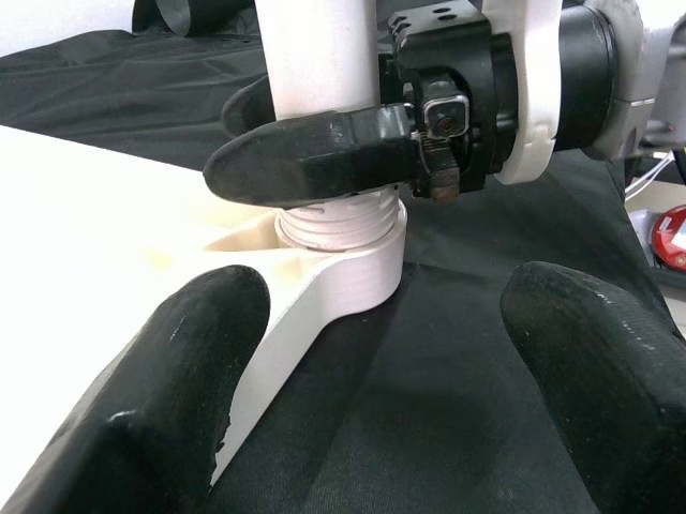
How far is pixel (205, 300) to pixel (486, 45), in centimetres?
approx 10.8 centimetres
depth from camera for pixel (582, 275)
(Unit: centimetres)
Roughly 8.1 centimetres.
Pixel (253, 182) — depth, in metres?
Maybe 0.137 metres.
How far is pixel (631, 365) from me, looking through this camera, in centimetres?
It's roughly 6.3 centimetres from the lens.
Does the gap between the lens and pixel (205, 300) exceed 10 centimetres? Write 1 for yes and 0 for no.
0
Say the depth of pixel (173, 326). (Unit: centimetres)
Approximately 6.9 centimetres.
